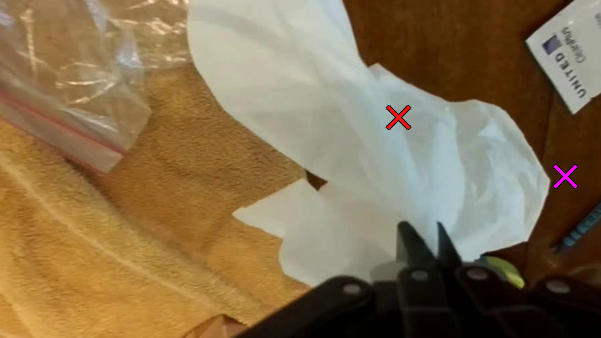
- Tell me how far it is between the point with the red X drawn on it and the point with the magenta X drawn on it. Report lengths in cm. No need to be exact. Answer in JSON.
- {"estimate_cm": 24}
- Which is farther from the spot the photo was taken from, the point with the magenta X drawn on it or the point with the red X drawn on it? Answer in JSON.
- {"estimate": "point with the magenta X drawn on it"}
